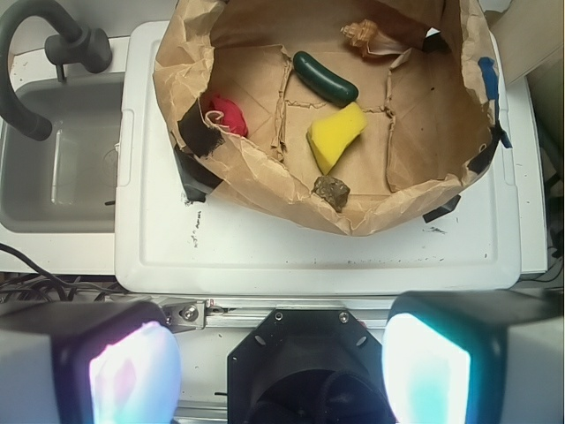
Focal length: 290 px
**Depth reading at the black faucet at column 86, row 51?
Options: 17 cm | 30 cm | 9 cm**
30 cm

**How far is the sink at column 57, row 158 from me, looking through this camera?
Options: 38 cm | 118 cm | 67 cm | 21 cm**
38 cm

**40 cm: is the white board at column 310, row 256 farther than that from the camera?
Options: No | Yes**
No

